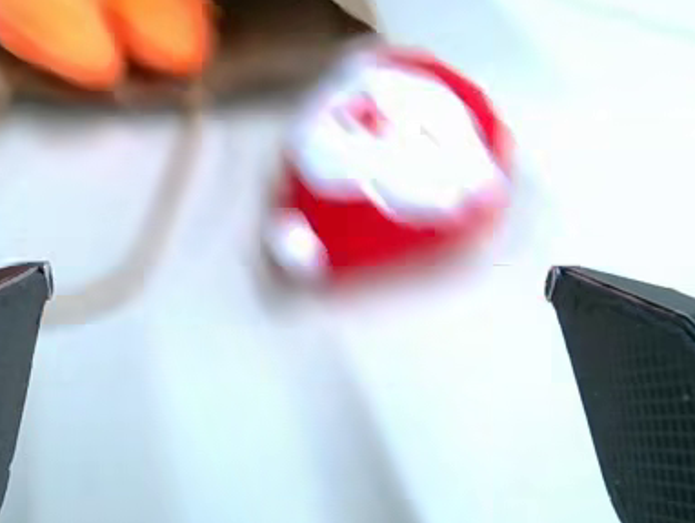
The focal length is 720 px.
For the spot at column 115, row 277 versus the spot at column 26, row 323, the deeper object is the spot at column 115, row 277.
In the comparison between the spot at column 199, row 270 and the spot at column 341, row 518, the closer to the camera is the spot at column 341, row 518.
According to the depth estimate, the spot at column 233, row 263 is 20.5 cm from the camera.
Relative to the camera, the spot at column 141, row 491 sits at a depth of 16.0 cm.
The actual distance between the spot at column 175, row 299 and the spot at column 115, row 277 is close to 2.0 cm.
